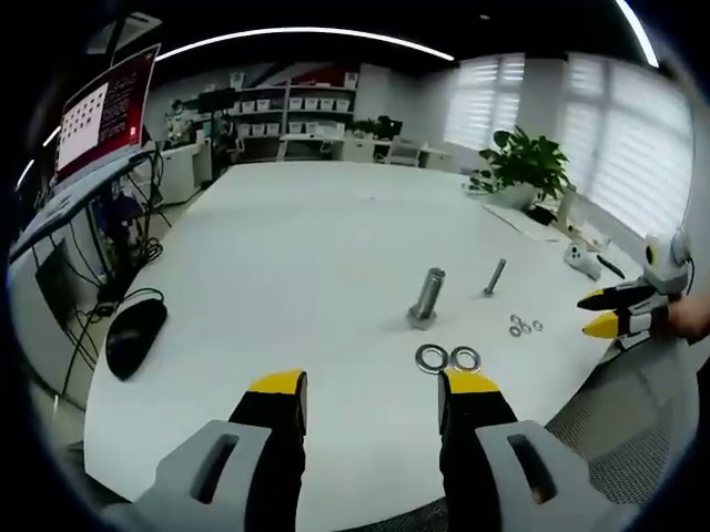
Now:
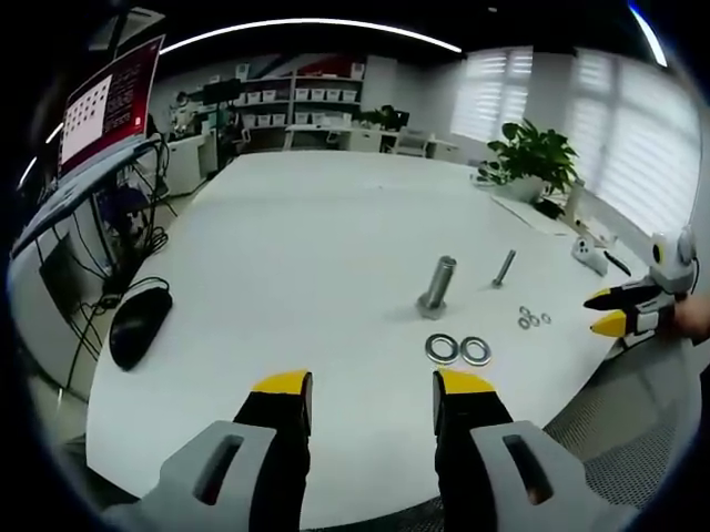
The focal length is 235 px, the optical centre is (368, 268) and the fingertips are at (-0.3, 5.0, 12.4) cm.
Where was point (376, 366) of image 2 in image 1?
[368, 376]
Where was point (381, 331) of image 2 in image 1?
[372, 342]
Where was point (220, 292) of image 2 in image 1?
[213, 303]
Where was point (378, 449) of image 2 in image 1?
[374, 457]
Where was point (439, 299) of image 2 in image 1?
[429, 310]
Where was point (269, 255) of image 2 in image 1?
[261, 267]
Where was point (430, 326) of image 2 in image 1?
[421, 336]
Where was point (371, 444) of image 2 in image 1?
[366, 453]
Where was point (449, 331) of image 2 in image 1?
[440, 341]
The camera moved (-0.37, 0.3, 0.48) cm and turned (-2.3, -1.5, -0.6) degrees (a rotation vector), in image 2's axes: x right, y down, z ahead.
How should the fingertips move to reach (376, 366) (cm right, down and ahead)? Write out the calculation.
Match in image 1: (368, 376)
Lens distortion: small
Without the rotation = (368, 376) rotated by (2.3, 1.5, 0.6) degrees = (373, 365)
Disparity in x = 373 - 376 = -3 px, too small to triangulate
Depth by eye ≈ 19.7 cm
Right of the camera ≈ 0.7 cm
Down from the camera ≈ 8.7 cm
Offset = (right, down, depth) - fingertips = (0.7, 8.7, 19.7) - (-0.3, 5.0, 12.4) = (1.0, 3.7, 7.3) cm
Would closing now pinch that exact spot? no
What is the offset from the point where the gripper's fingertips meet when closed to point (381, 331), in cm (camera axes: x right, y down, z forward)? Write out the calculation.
Match in image 1: (372, 342)
Lens distortion: small
Without the rotation = (372, 342) rotated by (2.3, 1.5, 0.6) degrees = (377, 332)
Disparity in x = 377 - 381 = -4 px, too small to triangulate
Depth by eye ≈ 22.9 cm
Right of the camera ≈ 1.2 cm
Down from the camera ≈ 6.3 cm
Offset = (right, down, depth) - fingertips = (1.2, 6.3, 22.9) - (-0.3, 5.0, 12.4) = (1.5, 1.3, 10.5) cm
Would closing now pinch that exact spot? no
